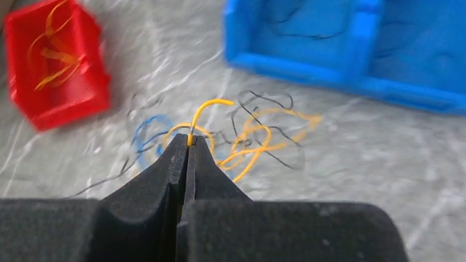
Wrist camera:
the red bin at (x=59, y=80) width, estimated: 12.9cm
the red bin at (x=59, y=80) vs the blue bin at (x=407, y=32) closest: The blue bin
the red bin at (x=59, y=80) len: 18.5cm
